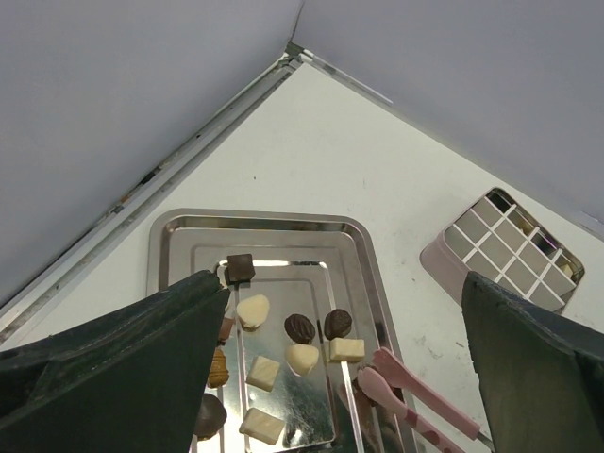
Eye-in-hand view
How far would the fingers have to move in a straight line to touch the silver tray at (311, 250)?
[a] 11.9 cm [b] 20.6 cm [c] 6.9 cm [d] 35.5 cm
d
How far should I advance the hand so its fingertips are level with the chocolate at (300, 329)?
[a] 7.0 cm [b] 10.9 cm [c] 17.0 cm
b
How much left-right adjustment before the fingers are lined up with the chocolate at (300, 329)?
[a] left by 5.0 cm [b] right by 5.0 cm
a
